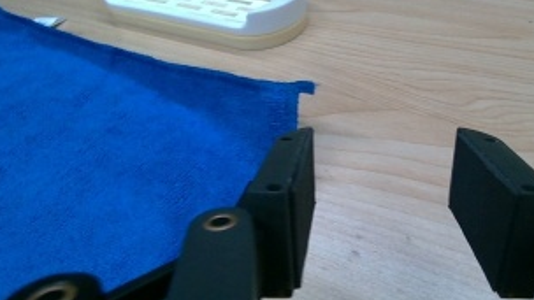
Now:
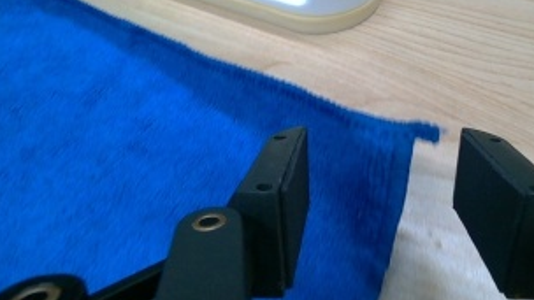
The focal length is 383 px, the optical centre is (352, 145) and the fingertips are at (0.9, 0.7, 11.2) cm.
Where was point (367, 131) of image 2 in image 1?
[269, 92]
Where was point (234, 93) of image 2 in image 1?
[187, 87]
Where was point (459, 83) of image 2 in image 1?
[360, 75]
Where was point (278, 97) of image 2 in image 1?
[216, 83]
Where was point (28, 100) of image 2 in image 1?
[31, 105]
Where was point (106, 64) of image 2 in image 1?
[92, 78]
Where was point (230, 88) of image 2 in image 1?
[184, 83]
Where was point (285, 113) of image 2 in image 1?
[222, 94]
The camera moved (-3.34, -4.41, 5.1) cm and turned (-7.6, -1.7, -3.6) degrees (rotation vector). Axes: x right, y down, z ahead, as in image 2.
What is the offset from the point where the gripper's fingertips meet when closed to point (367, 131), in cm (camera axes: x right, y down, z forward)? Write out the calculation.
Same point in image 1: (269, 92)
Lens distortion: small
Corrected for the turn = (269, 92) rotated by (7.6, 1.7, 3.6) degrees = (284, 35)
Disparity in y = 35 - 131 = -96 px
Pixels from centre = 35 - 145 = -110 px
Depth = (focal length * move down - pixels from centre * move ahead) / disparity = (383 * (-4.41) - (-110) * 5.1) / (-96) = (-1689.03 - (-561)) / (-96) = -1128.03 / (-96) = 11.8 cm
Right of the camera = (x - centre x) * depth / focal length = (367 - 352) * 11.8 / 383 = 0.5 cm
Down from the camera = (y - centre y) * depth / focal length = (131 - 145) * 11.8 / 383 = -0.4 cm
From the fingertips = (right, down, depth) - fingertips = (0.5, -0.4, 11.8) - (0.9, 0.7, 11.2) = (-0.4, -1.1, 0.6) cm
Is that point where the fingertips would close? maybe
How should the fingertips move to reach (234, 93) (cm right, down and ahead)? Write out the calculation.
Same point in image 1: (187, 87)
Lens distortion: small
Corrected for the turn = (187, 87) rotated by (7.6, 1.7, 3.6) degrees = (201, 24)
Disparity in y = 24 - 93 = -69 px
Pixels from centre = 24 - 145 = -121 px
Depth = (focal length * move down - pixels from centre * move ahead) / disparity = (383 * (-4.41) - (-121) * 5.1) / (-69) = (-1689.03 - (-617.1)) / (-69) = -1071.93 / (-69) = 15.5 cm
Right of the camera = (x - centre x) * depth / focal length = (234 - 352) * 15.5 / 383 = -4.8 cm
Down from the camera = (y - centre y) * depth / focal length = (93 - 145) * 15.5 / 383 = -2.1 cm
From the fingertips = (right, down, depth) - fingertips = (-4.8, -2.1, 15.5) - (0.9, 0.7, 11.2) = (-5.7, -2.8, 4.3) cm
Is that point where the fingertips would close? no
